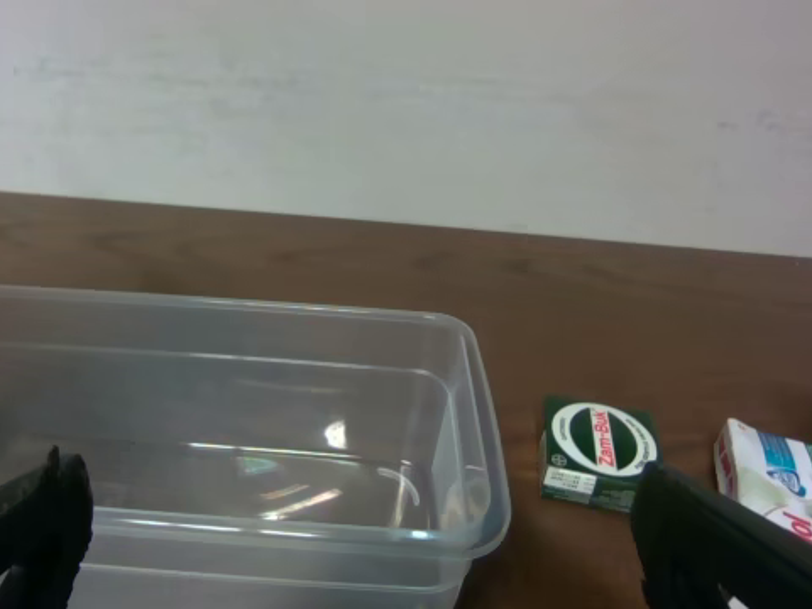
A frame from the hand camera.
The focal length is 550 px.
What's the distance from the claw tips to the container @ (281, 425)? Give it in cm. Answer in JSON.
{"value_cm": 22}
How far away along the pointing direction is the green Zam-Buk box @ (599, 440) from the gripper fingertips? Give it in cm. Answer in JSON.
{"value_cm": 17}
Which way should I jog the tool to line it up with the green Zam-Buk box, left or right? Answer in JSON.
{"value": "right"}
